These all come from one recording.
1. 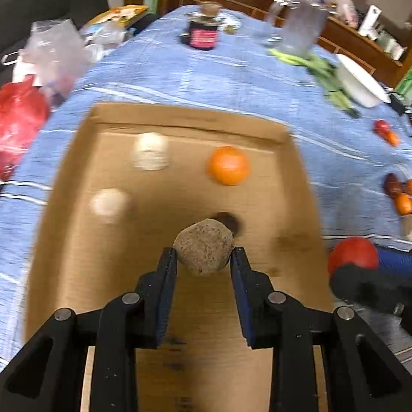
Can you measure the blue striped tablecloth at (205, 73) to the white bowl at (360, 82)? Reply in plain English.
Between the blue striped tablecloth at (205, 73) and the white bowl at (360, 82), the distance is 296 mm.
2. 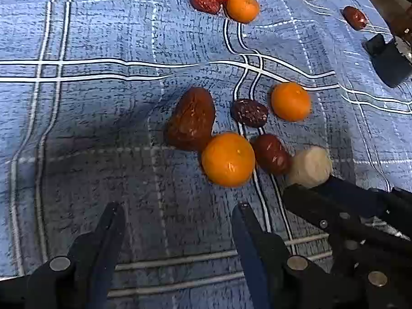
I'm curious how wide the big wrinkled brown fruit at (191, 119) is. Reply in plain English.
The true width of the big wrinkled brown fruit at (191, 119) is 26 mm.
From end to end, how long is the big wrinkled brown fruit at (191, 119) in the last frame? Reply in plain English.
At full length, the big wrinkled brown fruit at (191, 119) in the last frame measures close to 43 mm.
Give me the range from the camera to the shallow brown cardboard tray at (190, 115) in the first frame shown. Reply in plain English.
The shallow brown cardboard tray at (190, 115) in the first frame shown sits 212 mm from the camera.
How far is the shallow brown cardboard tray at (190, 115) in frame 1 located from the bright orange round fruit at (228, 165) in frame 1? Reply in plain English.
The straight-line distance between the shallow brown cardboard tray at (190, 115) in frame 1 and the bright orange round fruit at (228, 165) in frame 1 is 64 mm.
